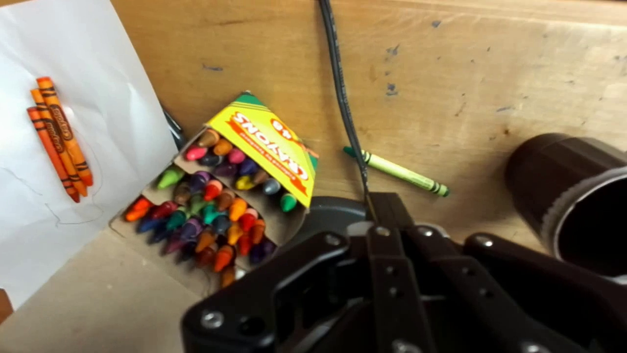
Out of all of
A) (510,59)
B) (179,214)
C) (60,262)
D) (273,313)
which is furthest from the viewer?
(60,262)

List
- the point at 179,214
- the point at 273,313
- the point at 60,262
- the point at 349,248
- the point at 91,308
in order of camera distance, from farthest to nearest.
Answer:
1. the point at 60,262
2. the point at 179,214
3. the point at 91,308
4. the point at 349,248
5. the point at 273,313

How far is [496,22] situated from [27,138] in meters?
0.357

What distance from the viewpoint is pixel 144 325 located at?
0.159 meters

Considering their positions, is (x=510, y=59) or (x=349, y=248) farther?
(x=510, y=59)

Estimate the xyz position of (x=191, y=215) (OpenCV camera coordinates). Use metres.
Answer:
(-0.066, 0.020, 0.191)

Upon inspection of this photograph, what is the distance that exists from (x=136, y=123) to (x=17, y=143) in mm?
111

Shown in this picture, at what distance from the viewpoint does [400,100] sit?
0.854ft

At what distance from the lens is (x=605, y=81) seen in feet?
0.809

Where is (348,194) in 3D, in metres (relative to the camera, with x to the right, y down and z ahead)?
(0.026, 0.014, 0.295)

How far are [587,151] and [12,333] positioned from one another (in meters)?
0.293

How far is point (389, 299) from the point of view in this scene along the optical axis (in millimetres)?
86

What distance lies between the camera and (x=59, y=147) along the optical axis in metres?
0.281

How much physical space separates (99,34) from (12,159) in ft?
0.485

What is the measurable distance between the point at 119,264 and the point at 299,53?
17.2 cm

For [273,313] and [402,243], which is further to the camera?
[402,243]

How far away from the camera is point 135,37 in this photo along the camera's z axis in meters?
0.253

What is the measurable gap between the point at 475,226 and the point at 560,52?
14.2 centimetres

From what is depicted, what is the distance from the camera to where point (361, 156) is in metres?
0.267

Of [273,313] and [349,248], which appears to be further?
[349,248]

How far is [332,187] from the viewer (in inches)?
11.52

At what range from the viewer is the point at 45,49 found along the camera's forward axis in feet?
0.816

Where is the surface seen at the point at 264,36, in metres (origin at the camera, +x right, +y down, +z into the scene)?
(-0.035, -0.097, 0.248)
